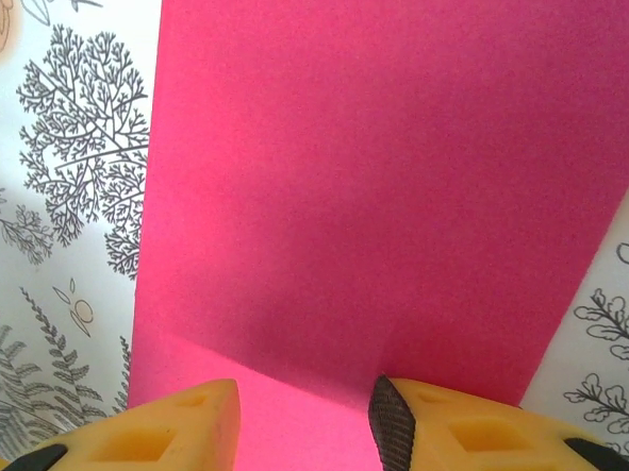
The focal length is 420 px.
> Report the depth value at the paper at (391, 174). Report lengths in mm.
81 millimeters
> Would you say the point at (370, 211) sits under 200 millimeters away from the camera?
yes
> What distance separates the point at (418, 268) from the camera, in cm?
8.3 centimeters
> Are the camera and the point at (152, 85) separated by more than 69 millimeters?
yes
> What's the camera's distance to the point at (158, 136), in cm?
9.9 centimeters
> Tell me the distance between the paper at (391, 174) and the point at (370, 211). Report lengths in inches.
0.3 inches
